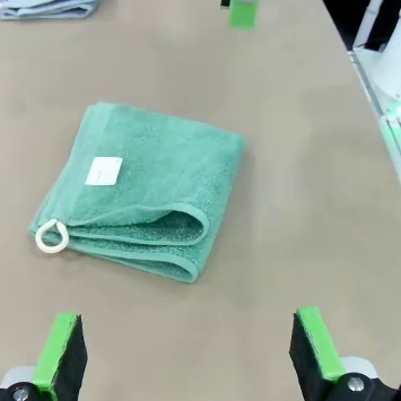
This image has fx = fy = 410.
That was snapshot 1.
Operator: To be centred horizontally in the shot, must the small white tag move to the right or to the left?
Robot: Right.
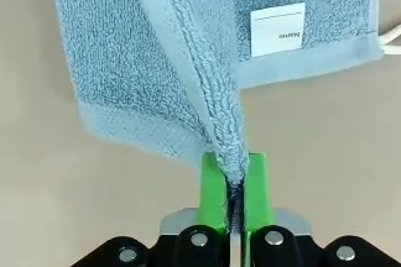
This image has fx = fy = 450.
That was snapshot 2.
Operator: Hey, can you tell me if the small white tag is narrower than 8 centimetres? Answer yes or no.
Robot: Yes.
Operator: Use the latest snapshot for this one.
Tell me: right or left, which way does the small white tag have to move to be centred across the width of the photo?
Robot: Left.
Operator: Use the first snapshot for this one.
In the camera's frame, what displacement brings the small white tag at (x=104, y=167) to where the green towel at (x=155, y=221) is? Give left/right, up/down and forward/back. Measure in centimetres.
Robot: 5.2 centimetres right; 5.2 centimetres down; 2.4 centimetres back.
